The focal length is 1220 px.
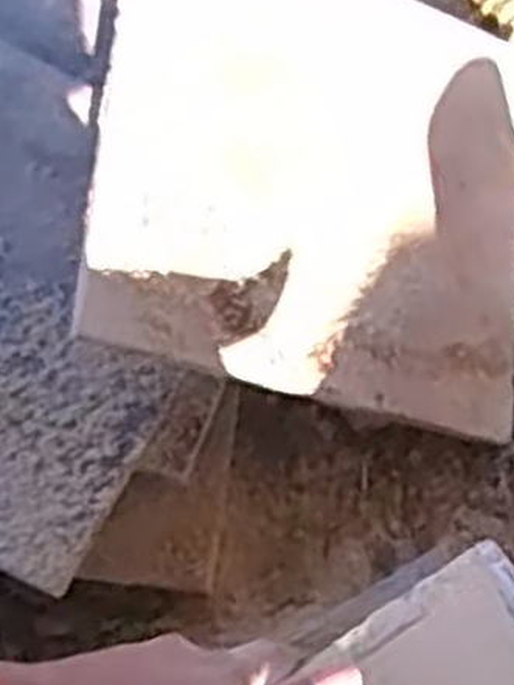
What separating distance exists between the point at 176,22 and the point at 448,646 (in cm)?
33.9

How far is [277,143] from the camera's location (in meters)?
0.65

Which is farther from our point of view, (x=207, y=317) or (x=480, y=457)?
(x=480, y=457)

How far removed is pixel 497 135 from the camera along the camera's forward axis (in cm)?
71.8

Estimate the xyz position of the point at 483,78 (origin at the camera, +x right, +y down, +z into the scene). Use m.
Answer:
(0.133, -0.153, 0.728)

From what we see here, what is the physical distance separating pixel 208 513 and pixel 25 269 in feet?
0.52

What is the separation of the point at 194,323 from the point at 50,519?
0.12 meters

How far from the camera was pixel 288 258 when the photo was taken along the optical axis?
2.080 feet

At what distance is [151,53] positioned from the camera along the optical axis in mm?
628

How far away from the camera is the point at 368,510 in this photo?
67.7 cm

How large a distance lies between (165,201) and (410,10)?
8.12 inches

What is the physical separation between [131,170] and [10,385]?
0.406 feet

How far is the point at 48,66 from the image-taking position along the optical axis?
684mm

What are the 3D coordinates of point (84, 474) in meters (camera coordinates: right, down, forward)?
(-0.086, 0.066, 0.607)

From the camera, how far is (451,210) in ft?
2.26

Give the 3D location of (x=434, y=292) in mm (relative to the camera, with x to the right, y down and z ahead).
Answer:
(97, -27, 672)

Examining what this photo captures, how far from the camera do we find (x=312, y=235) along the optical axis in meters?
0.65

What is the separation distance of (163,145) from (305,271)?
9.4 cm

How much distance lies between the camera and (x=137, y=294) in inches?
23.38
